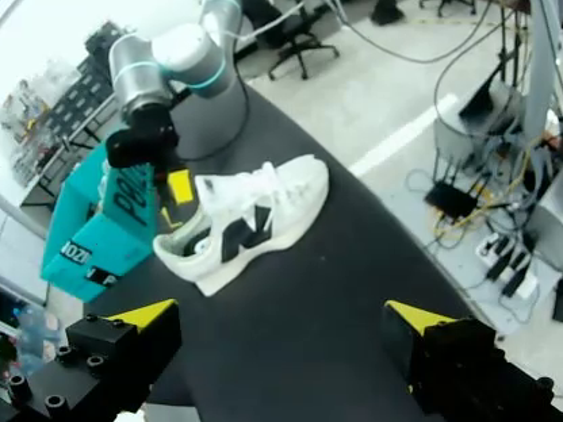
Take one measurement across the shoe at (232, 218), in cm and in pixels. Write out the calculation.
Actual span ≈ 28.2 cm
Edge pixels: (162, 262), (323, 162)
Span in the image = sqrt((323 - 162)^2 + (262 - 162)^2) = 190 px
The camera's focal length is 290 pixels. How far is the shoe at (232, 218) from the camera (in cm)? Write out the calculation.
Distance from the camera = focal length * actual span / span in the image = 290 * 28.2 / 190 = 43.0 cm
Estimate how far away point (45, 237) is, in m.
2.673
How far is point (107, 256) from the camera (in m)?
0.519
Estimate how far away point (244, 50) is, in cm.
311.5
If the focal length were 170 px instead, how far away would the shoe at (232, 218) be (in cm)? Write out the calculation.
Distance from the camera = focal length * actual span / span in the image = 170 * 28.2 / 190 = 25.2 cm
